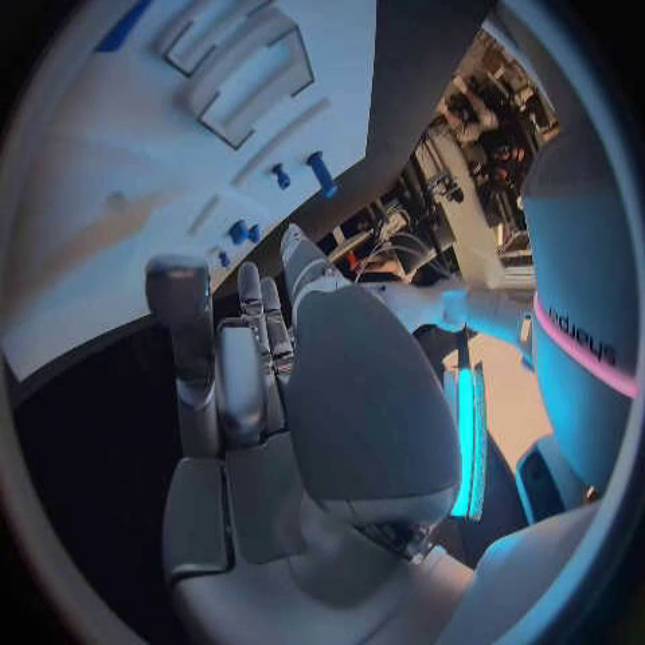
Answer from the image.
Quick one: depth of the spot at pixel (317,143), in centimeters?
16.3 centimeters
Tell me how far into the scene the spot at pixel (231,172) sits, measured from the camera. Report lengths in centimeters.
13.3 centimeters
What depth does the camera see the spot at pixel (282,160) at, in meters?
0.157 meters
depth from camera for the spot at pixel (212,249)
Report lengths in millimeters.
223 millimeters
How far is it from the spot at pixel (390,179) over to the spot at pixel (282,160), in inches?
17.6 inches
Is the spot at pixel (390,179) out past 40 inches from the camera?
no
